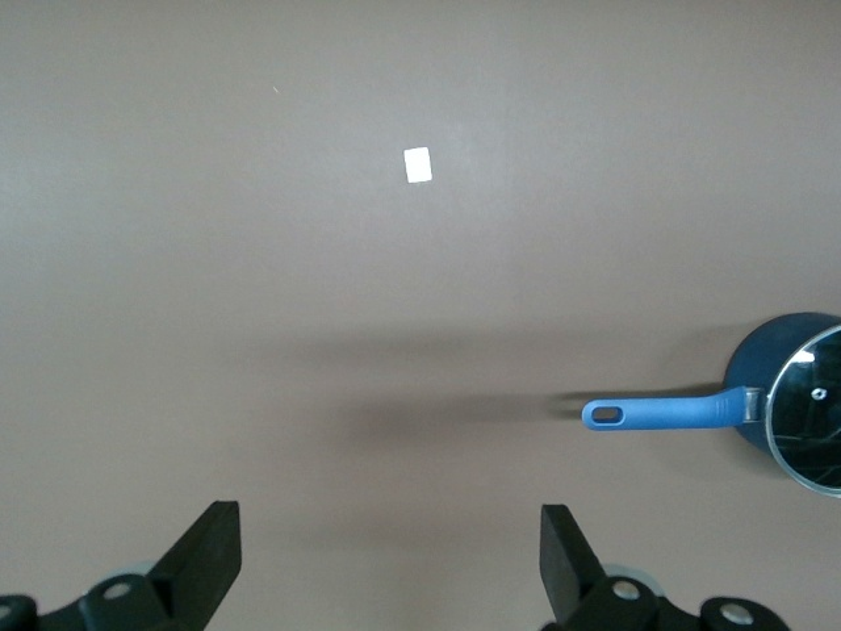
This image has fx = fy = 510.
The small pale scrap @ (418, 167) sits 41 centimetres from the gripper's fingertips.
